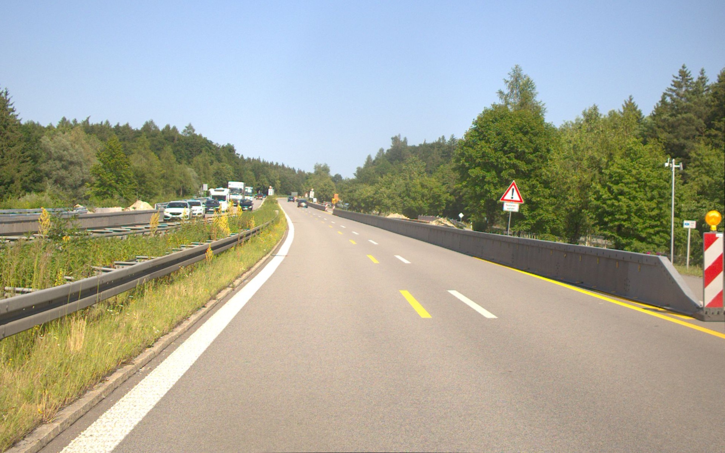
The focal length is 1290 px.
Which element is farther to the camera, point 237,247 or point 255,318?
point 237,247

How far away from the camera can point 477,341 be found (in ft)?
48.4

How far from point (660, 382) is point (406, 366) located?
246 cm

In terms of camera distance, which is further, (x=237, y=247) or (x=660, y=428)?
(x=237, y=247)

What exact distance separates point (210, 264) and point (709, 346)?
1253cm

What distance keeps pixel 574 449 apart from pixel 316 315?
10.2 m

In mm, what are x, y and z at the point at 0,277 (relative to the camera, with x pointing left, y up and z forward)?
(3367, -515, 12117)

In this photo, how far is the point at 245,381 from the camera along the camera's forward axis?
452 inches

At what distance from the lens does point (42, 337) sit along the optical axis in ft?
36.9

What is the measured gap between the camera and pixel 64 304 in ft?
38.6

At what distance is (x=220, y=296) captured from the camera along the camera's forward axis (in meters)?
19.8

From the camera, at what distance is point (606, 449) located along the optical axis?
26.9 feet

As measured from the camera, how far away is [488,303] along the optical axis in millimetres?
20306

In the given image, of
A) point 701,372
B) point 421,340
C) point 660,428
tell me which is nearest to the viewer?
point 660,428

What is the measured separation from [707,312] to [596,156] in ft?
133

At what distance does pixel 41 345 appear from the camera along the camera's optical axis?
11.1m

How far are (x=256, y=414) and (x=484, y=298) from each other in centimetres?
1235

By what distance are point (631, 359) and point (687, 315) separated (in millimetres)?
5602

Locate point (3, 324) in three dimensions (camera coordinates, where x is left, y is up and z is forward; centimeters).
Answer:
(267, -76, 970)

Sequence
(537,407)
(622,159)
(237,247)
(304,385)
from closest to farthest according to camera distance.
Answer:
(537,407), (304,385), (237,247), (622,159)

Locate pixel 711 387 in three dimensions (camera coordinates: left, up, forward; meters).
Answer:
(-3.03, -1.42, 11.16)

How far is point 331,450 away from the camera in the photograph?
816cm

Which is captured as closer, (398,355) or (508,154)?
(398,355)
